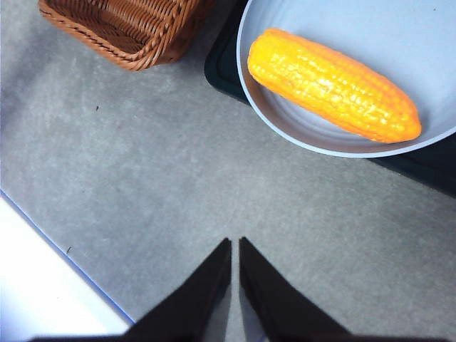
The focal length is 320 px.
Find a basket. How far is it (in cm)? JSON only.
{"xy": [140, 35], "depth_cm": 35.0}
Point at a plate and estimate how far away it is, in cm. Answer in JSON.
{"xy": [404, 39], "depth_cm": 24.7}
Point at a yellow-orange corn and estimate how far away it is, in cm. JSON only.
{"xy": [312, 75], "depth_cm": 22.4}
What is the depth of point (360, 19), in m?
0.264
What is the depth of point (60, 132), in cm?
38.5
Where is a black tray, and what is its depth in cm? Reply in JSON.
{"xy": [429, 165], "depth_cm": 22.6}
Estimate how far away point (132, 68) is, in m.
0.279
